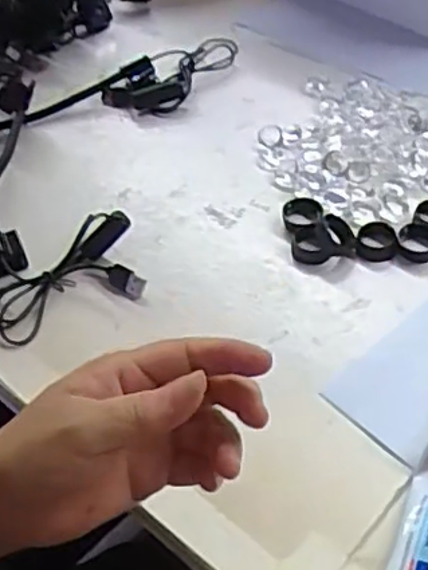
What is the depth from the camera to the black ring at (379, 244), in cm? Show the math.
Edge pixels: (354, 243), (398, 243)
Real size across the view ~ 3.0 cm
Apparent size = 398 - 354 = 44 px
Focal length ~ 760 px
Distance from the camera = focal length * real size / apparent size = 760 * 3.0 / 44 = 51.8 cm
